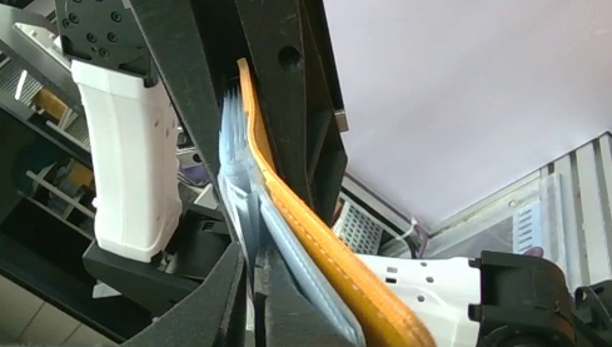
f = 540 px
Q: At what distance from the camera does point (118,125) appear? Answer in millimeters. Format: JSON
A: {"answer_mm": 346}
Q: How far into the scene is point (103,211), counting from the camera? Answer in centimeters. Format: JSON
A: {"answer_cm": 40.2}
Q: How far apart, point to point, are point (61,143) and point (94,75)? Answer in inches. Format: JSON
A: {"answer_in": 174.0}
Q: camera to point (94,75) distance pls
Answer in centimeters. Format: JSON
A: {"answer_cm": 31.8}
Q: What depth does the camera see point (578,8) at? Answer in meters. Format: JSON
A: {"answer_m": 0.556}
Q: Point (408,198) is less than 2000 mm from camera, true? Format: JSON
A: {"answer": true}
